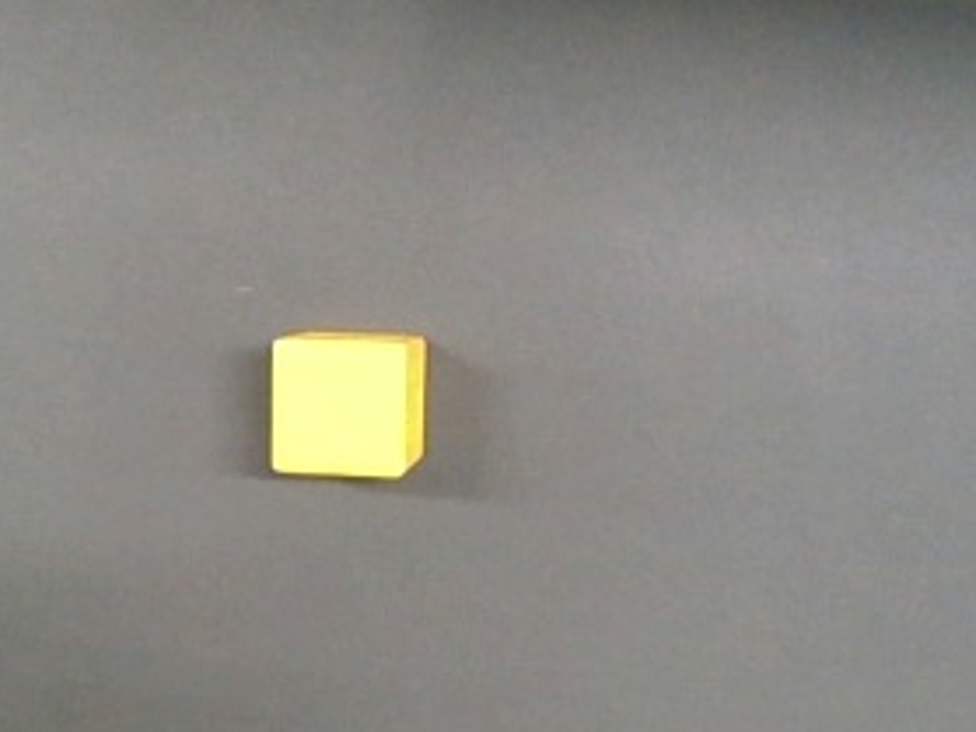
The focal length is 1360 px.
<question>Teleop here, how wide is the block so I can set the jaws?
A. 5.4 inches
B. 3.4 inches
C. 2.1 inches</question>
<answer>C. 2.1 inches</answer>
<question>What distance is the block from the camera at?
A. 36.2 inches
B. 19.4 inches
C. 5.6 inches
D. 10.4 inches</question>
<answer>B. 19.4 inches</answer>
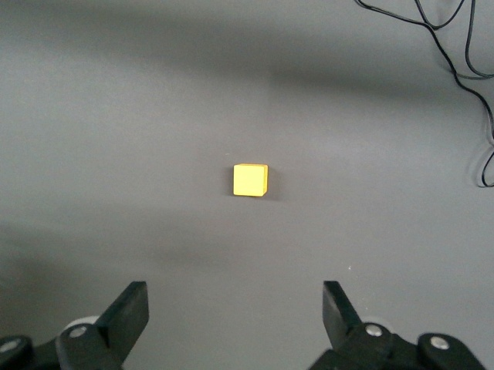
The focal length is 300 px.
<question>What distance is the block from the camera at?
A. 19.3 inches
B. 71.0 inches
C. 46.0 inches
D. 29.8 inches</question>
<answer>A. 19.3 inches</answer>
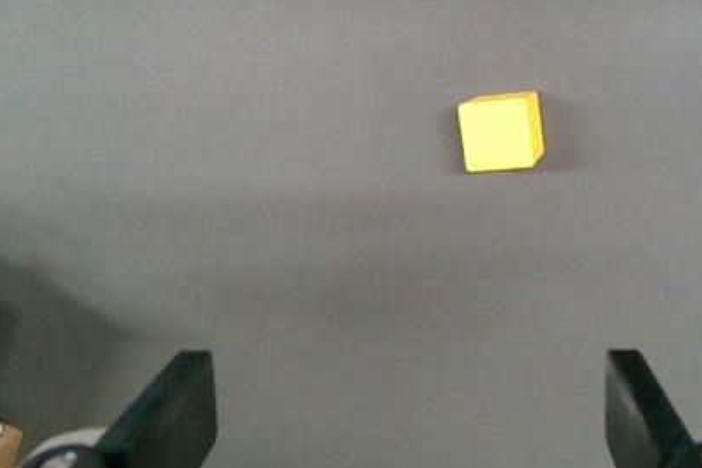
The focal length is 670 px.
<question>What distance is the block located at (499, 125) from the camera at?
A. 18.7 inches
B. 11.4 inches</question>
<answer>A. 18.7 inches</answer>
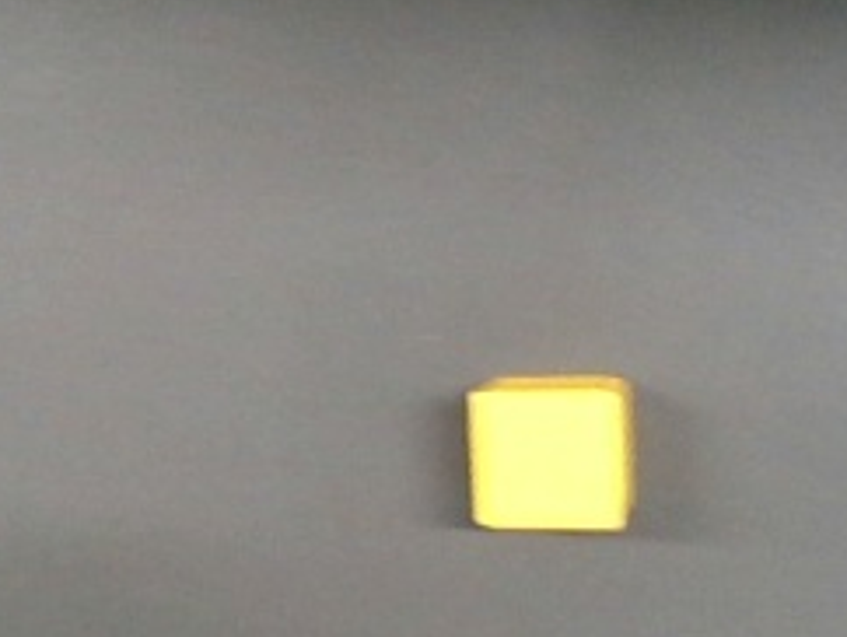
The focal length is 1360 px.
<question>What distance is the block located at (547, 439) from the camera at?
A. 9.6 inches
B. 18.9 inches</question>
<answer>B. 18.9 inches</answer>
